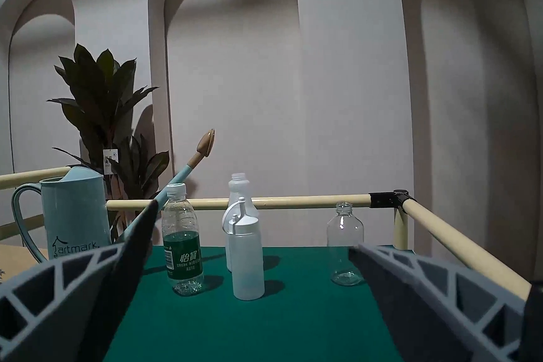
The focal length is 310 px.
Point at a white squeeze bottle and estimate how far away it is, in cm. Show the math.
Location: (242, 230)
Opposite edges: (237, 202), (253, 299)
Span in pixels = sqrt((253 - 237)^2 + (299 - 202)^2) = 98 px
Physical span: about 15.7 cm
Depth = focal length * physical span / span in pixels = 310 * 15.7 / 98 = 49.7 cm
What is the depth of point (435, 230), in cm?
40.3
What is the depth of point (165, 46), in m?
1.773
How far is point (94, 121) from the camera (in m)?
1.443
